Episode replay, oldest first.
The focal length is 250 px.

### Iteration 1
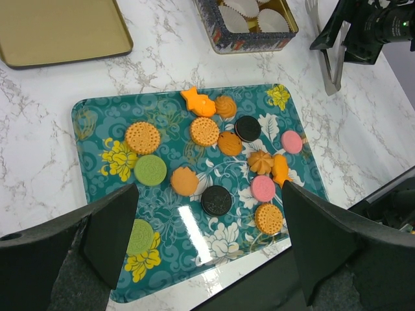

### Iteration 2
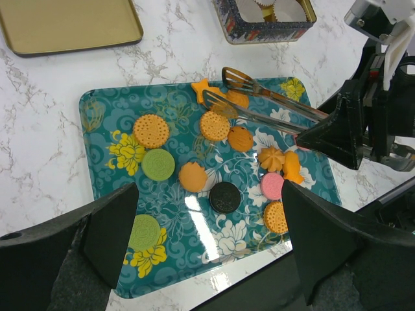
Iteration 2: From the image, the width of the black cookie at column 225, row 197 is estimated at 47 mm.
